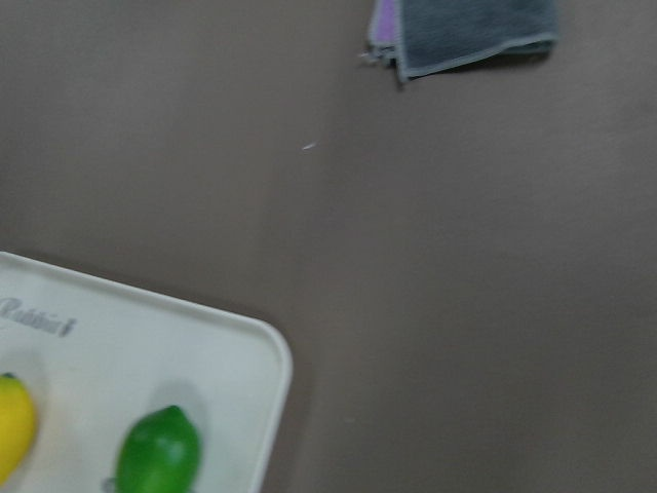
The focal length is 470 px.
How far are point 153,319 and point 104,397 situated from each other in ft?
0.227

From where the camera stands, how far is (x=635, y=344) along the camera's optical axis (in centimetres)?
28.1

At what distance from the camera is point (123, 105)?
415mm

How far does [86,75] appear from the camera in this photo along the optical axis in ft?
1.423

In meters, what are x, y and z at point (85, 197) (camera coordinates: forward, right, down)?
(0.406, -0.209, -0.040)

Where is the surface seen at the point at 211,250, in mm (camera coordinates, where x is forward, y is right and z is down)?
(364, -90, 4)

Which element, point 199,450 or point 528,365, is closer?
point 528,365

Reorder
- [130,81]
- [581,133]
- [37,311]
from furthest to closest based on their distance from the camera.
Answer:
[130,81]
[37,311]
[581,133]

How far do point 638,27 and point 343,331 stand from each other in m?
0.285

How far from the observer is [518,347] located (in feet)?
0.974

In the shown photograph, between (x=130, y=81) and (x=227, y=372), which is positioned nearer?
(x=227, y=372)

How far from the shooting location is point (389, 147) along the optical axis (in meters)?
0.345

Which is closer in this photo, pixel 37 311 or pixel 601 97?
pixel 601 97

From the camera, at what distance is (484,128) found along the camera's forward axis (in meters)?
0.330

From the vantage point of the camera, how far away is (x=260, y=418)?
32.5 centimetres

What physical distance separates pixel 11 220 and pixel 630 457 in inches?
19.72

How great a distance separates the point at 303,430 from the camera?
319 mm

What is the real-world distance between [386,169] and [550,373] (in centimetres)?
17.1

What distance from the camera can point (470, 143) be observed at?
330 millimetres

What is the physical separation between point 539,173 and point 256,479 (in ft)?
0.908

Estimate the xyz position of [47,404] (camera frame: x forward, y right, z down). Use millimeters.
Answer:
(371, -221, 125)

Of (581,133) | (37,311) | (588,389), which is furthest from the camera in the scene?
(37,311)

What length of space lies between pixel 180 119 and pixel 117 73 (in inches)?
3.39
